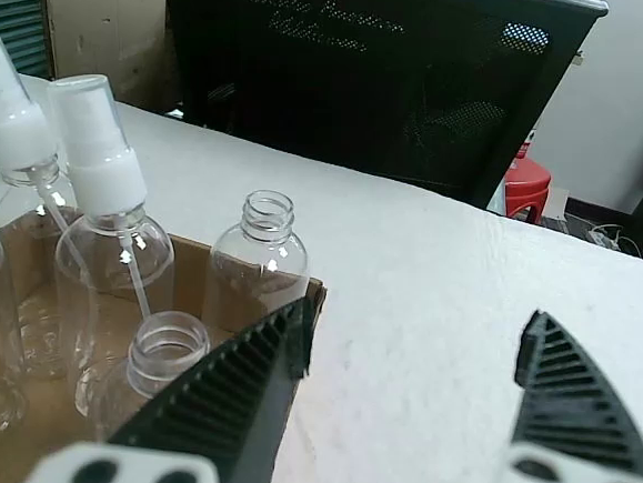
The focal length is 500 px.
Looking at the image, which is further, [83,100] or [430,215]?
[430,215]

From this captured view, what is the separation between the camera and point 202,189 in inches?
15.55

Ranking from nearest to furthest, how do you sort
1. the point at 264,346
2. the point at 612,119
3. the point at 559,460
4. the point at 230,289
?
1. the point at 559,460
2. the point at 264,346
3. the point at 230,289
4. the point at 612,119

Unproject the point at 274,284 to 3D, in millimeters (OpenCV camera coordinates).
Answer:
(-18, 17, 194)

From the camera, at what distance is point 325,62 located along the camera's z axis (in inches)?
21.55

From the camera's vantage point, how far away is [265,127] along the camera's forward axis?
63.4 centimetres

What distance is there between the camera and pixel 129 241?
17.4 centimetres

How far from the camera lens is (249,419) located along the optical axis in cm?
9.2

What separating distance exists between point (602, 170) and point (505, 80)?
1.767 metres

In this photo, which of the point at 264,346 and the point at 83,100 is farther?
the point at 83,100

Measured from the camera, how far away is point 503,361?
30.6 cm

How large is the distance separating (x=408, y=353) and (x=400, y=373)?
0.017 metres

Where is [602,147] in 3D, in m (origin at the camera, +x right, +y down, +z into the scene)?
(1.113, -0.374, 1.942)

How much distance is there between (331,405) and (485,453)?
0.082m

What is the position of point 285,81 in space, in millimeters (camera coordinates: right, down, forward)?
(-41, -186, 581)

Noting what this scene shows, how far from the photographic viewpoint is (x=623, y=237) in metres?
1.984

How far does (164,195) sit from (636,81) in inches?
77.74

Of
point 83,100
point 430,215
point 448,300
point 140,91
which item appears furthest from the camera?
point 140,91

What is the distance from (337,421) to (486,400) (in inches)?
3.54

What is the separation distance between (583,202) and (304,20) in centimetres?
192.5

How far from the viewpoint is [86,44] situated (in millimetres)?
1107

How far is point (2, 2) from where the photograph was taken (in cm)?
91.4

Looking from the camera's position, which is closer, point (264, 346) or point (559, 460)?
point (559, 460)
